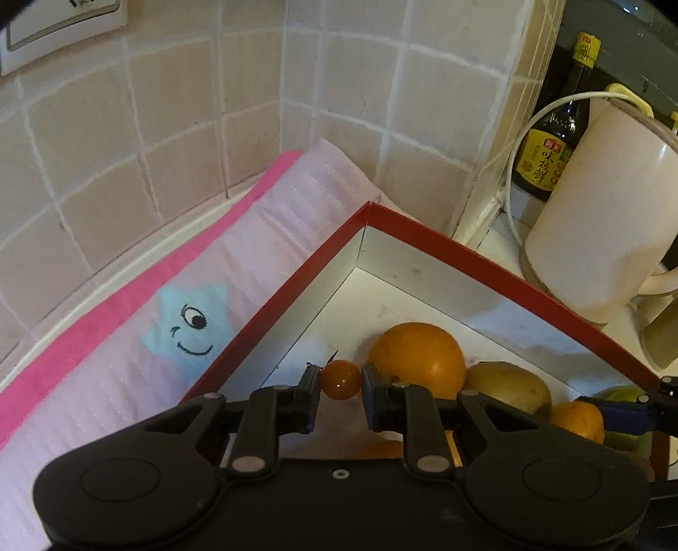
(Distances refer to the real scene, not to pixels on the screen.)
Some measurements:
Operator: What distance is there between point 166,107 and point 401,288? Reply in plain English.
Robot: The estimated distance from point 401,288 to point 166,107 is 23.5 cm.
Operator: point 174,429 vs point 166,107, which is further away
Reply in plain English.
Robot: Ranking point 174,429 and point 166,107 by depth, the farther comes out as point 166,107.
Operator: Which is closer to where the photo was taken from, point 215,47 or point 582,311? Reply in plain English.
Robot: Comparing how far point 215,47 and point 582,311 are from the camera, the nearer is point 215,47.
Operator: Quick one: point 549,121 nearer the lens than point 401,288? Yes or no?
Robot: No
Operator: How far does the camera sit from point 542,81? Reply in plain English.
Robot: Point 542,81 sits 27.2 cm from the camera.
